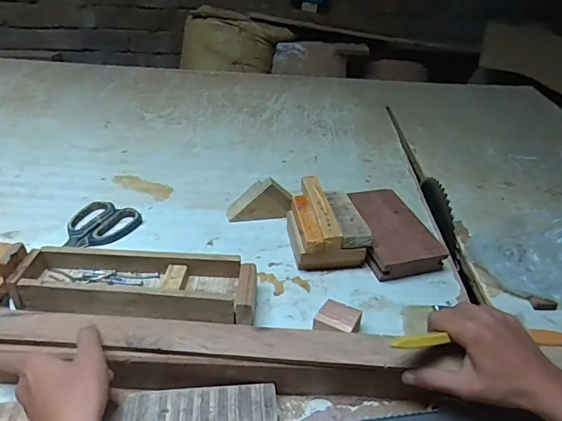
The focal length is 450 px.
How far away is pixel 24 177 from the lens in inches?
28.78

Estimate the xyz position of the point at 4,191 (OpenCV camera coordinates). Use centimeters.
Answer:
(-43.2, -3.0, 69.6)

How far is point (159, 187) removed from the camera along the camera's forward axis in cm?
73.4

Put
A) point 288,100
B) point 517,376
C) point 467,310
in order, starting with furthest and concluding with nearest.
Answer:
point 288,100 → point 467,310 → point 517,376

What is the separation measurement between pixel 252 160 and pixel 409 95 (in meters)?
0.55

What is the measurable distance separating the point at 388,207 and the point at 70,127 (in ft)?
2.15

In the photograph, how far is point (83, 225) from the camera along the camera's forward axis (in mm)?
628

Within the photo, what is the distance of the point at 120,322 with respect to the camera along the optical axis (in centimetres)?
42.8

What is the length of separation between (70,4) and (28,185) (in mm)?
1523

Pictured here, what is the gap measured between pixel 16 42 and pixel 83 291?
1.88 metres

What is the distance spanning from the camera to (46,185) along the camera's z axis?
0.71 metres

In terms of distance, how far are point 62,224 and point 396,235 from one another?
0.46m

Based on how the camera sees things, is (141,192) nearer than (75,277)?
No

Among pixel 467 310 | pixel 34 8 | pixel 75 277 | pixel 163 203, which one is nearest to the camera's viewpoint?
pixel 467 310

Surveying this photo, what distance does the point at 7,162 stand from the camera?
77.2 centimetres

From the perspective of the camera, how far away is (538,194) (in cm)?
77.2

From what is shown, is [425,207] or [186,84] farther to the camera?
[186,84]

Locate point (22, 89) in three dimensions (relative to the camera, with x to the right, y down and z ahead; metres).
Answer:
(-0.615, -0.289, 1.060)

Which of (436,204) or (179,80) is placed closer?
(436,204)

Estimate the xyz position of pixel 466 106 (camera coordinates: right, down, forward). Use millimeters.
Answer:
(482, -270, 1154)

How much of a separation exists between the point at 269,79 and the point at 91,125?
49.8 centimetres

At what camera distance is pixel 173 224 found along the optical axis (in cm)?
65.6

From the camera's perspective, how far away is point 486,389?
365 millimetres
